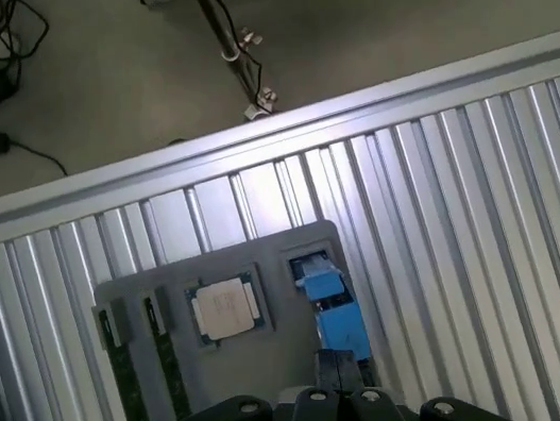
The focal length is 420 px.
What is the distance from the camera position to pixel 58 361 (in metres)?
0.357

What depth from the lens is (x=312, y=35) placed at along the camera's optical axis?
1201mm

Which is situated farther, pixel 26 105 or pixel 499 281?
pixel 26 105

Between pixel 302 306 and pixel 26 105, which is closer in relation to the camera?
pixel 302 306

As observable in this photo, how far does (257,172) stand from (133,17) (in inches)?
44.42

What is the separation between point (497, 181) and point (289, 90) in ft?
3.053

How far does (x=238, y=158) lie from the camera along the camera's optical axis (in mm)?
351

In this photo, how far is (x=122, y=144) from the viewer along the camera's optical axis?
123.2 cm

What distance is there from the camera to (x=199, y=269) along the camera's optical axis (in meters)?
0.344

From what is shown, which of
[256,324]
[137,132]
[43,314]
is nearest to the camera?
[256,324]

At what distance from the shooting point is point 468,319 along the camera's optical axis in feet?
1.110

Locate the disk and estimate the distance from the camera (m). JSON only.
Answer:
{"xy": [331, 303], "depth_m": 0.189}

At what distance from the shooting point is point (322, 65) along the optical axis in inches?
47.03

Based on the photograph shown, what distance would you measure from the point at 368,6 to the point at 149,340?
3.817ft

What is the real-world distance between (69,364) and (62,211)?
12.7 centimetres

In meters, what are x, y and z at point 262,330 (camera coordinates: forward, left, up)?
(0.329, 0.013, -0.093)

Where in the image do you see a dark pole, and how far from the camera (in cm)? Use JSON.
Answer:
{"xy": [210, 15], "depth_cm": 40.9}

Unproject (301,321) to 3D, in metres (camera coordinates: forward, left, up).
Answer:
(0.336, -0.017, -0.089)

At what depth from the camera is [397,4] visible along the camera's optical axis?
119.2 cm
